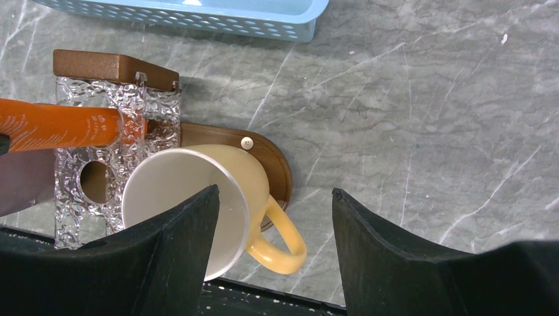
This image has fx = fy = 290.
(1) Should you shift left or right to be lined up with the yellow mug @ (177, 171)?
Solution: left
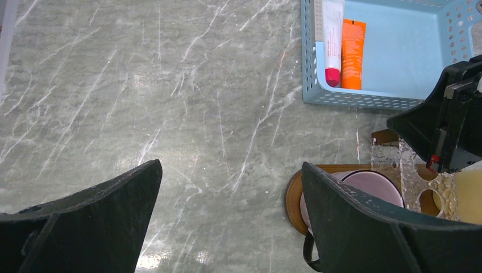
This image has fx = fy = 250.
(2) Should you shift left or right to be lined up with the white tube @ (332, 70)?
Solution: right
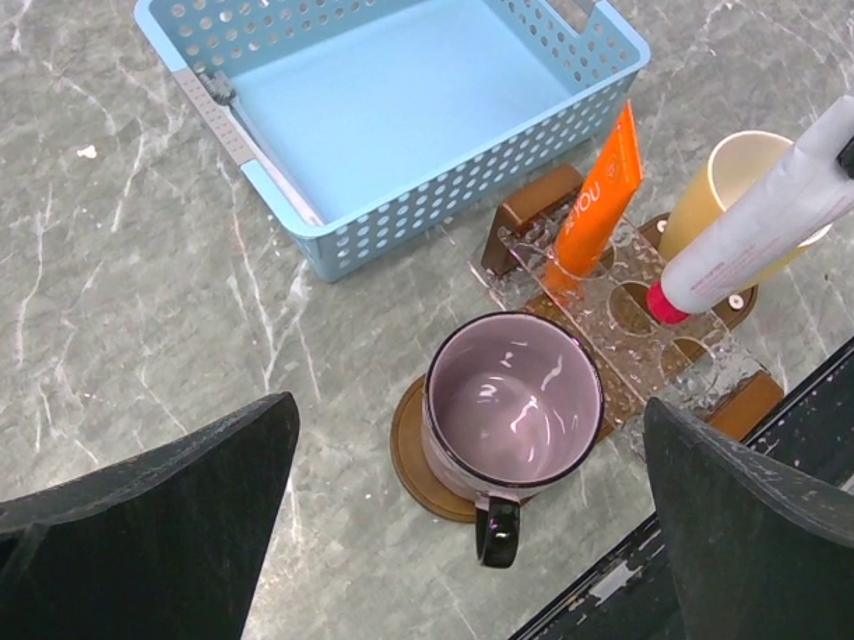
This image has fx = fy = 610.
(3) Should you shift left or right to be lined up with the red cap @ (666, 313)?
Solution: right
